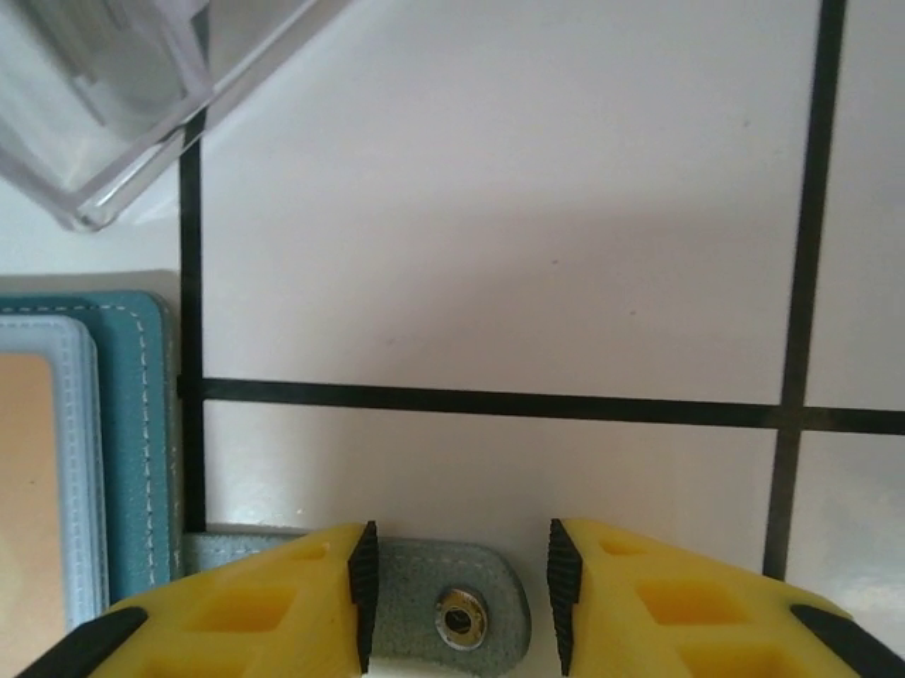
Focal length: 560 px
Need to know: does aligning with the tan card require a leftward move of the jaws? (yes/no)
Yes
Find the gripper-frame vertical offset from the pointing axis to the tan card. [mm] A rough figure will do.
Estimate: 8 mm down.
